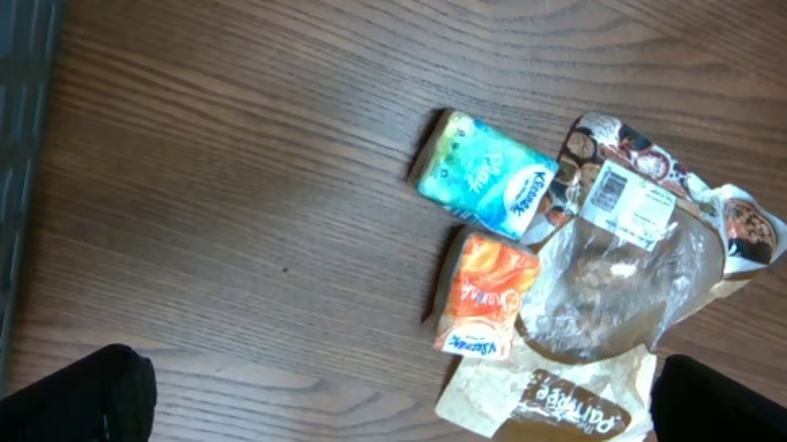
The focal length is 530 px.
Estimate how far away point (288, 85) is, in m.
0.304
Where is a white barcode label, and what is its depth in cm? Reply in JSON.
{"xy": [630, 207], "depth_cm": 32.5}
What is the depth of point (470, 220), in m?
0.315
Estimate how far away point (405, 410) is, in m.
0.358
